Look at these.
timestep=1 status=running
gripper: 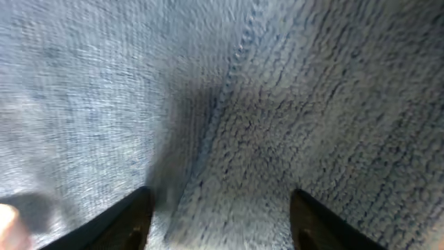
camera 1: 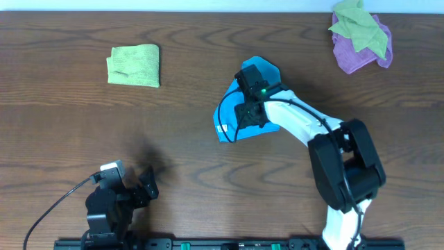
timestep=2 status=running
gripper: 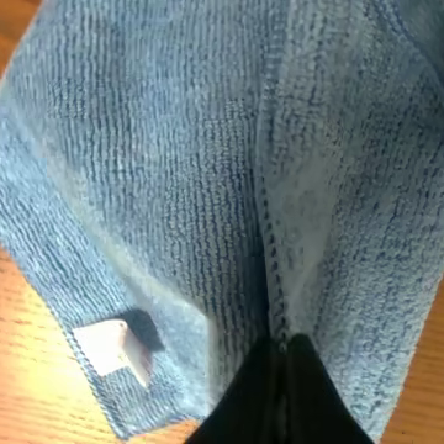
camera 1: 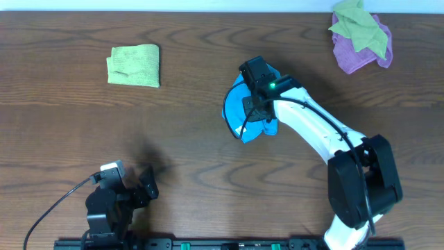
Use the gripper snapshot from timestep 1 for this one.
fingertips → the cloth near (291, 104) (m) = 0.051
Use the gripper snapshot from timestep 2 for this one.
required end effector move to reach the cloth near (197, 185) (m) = 0.027 left / 0.026 up / 0.053 forward
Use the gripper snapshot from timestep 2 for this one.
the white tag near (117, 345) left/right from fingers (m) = 0.060 left
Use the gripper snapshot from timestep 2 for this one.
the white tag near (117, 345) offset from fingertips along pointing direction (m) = 0.042
